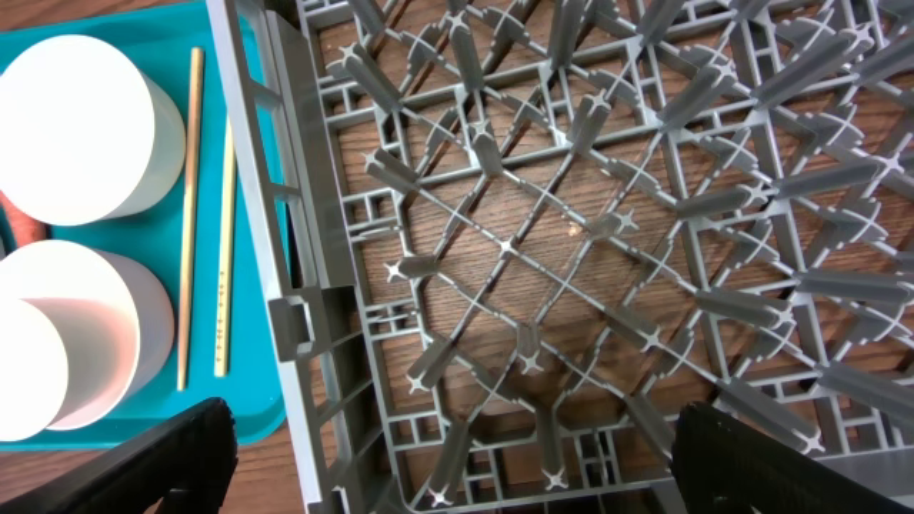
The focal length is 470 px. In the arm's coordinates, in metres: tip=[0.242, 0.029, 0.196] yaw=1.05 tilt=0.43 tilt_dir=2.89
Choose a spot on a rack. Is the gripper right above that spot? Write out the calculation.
Rack: pixel (573, 214)
Going straight down, the gripper lands at: (492, 308)
Offset right in the picture ≈ 0.047 m
Offset up in the picture ≈ 0.057 m
Picture right, in the arm's axes = (cos(yaw), sin(yaw)) = (cos(1.05), sin(1.05)) = (0.498, 0.867)
Picture up, in the arm's axes = (-sin(yaw), cos(yaw)) = (-0.867, 0.498)
Move = offset right × picture right + offset up × picture up = 0.047 × (0.498, 0.867) + 0.057 × (-0.867, 0.498) = (-0.026, 0.069) m
Goal = tip + move = (0.242, 0.029) + (-0.026, 0.069) = (0.216, 0.098) m
Length of the move = √((-0.026)² + 0.069²) = 0.074 m
Lined up (within 0.02 m)? 0.074 ≥ 0.02, so no
